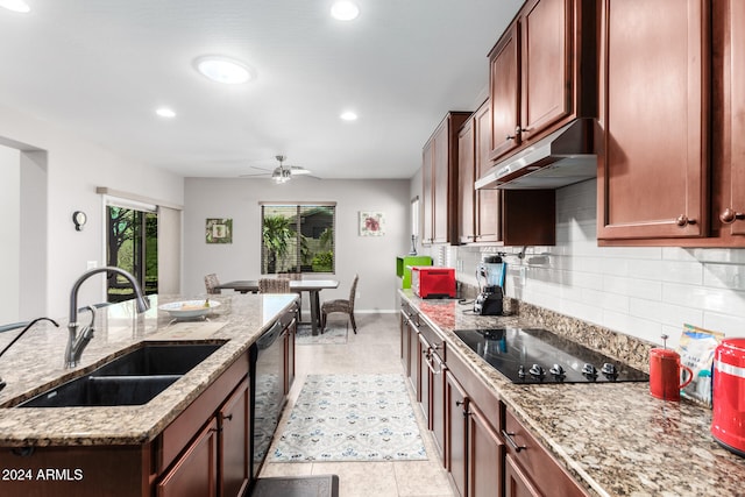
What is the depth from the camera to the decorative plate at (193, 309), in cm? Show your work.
Opposite edges: (160, 310), (220, 304)
Actual size parallel to the image plane ≈ 36.8 cm
Apparent size = sqrt((220 - 160)^2 + (310 - 304)^2) = 60 px
Focal length ≈ 380 px
Distance = focal length * actual size / apparent size = 380 * 36.8 / 60 = 233.1 cm
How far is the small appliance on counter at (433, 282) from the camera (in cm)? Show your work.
Opposite edges: (411, 282), (456, 282)
Actual size parallel to the image plane ≈ 38.3 cm
Apparent size = 456 - 411 = 45 px
Distance = focal length * actual size / apparent size = 380 * 38.3 / 45 = 323.4 cm
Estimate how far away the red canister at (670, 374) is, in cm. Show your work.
Opposite edges: (670, 349), (670, 401)
Actual size parallel to the image plane ≈ 15.3 cm
Apparent size = 401 - 349 = 52 px
Distance = focal length * actual size / apparent size = 380 * 15.3 / 52 = 111.8 cm
